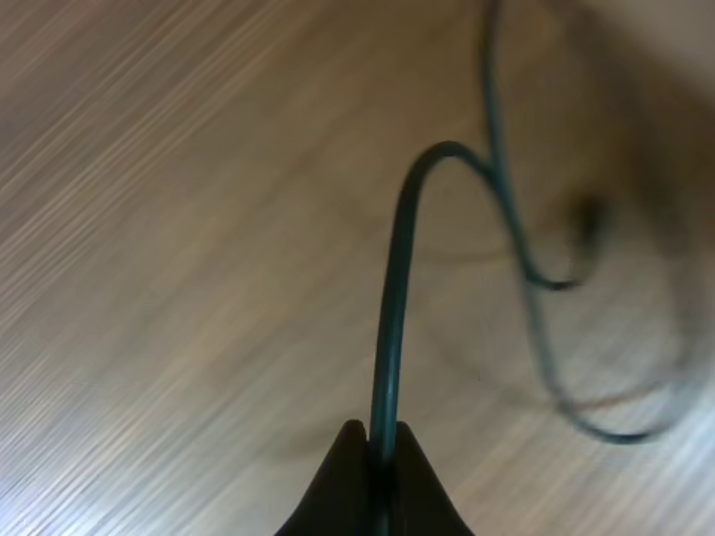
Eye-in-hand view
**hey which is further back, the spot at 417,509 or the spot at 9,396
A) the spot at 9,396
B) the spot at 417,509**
A

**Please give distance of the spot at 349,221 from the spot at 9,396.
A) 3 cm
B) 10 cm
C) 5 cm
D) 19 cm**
D

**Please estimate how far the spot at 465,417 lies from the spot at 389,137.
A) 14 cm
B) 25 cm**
A

